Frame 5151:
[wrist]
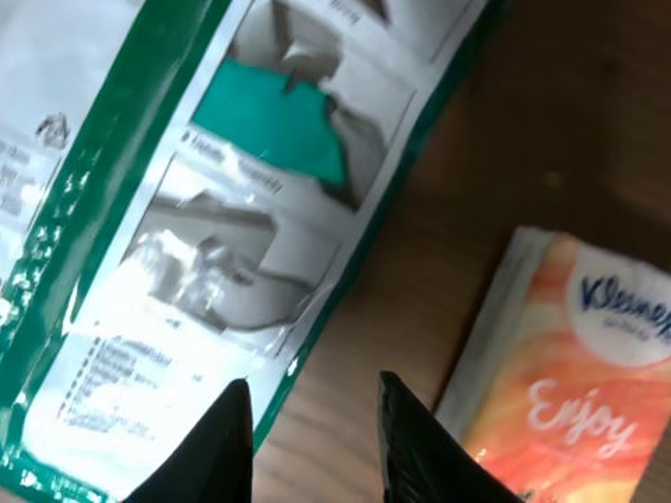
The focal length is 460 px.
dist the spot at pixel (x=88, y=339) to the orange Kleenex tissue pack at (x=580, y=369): 0.131 metres
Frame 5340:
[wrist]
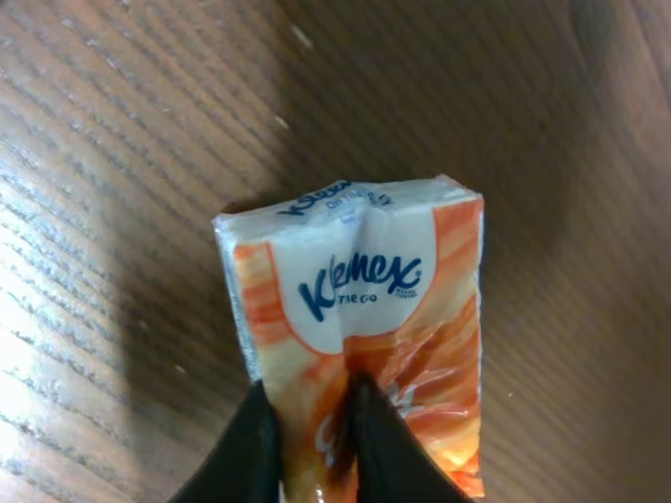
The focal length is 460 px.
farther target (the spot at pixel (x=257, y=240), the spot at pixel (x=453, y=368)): The spot at pixel (x=453, y=368)
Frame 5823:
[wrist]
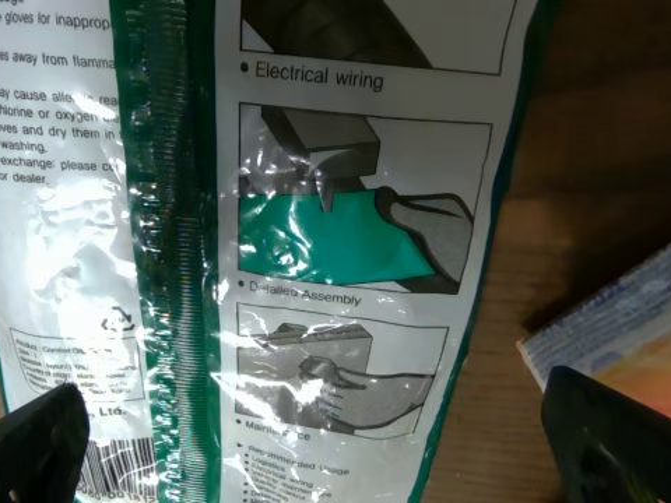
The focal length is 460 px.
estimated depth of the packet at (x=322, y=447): 0.129 metres
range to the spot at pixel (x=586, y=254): 0.118 metres
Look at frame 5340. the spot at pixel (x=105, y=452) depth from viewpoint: 0.096 metres
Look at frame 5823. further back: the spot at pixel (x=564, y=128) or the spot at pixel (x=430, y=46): The spot at pixel (x=564, y=128)
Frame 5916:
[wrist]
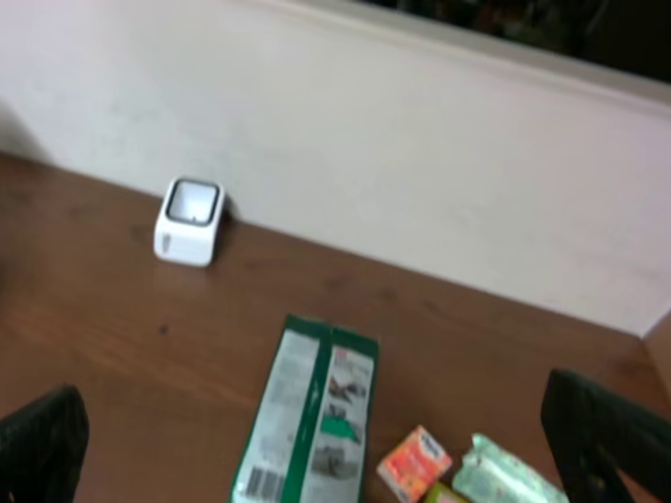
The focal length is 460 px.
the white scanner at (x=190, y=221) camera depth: 0.674 metres
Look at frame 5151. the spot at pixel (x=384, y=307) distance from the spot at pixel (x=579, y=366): 0.054 metres
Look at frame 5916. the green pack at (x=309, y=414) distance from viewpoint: 0.539 metres
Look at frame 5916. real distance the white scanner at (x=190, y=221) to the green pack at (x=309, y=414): 0.333 metres
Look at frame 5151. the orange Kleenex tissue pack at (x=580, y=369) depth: 0.118 metres
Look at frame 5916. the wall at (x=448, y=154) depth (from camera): 0.685 metres
